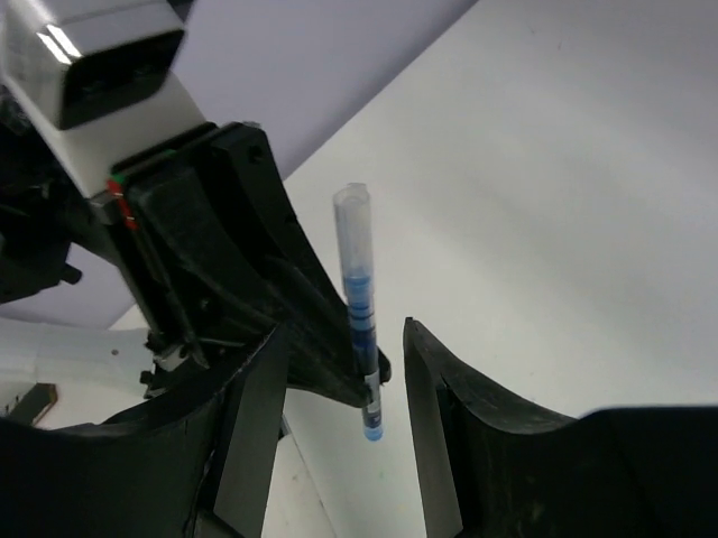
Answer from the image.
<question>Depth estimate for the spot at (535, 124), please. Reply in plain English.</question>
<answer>Depth: 528mm.</answer>
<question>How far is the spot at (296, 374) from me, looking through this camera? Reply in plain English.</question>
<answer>194mm, roughly.</answer>
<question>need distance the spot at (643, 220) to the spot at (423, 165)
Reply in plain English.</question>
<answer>The distance is about 267mm.</answer>
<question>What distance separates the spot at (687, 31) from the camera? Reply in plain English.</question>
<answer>I'd estimate 480mm.</answer>
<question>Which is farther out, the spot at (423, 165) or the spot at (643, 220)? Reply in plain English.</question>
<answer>The spot at (423, 165) is the more distant one.</answer>
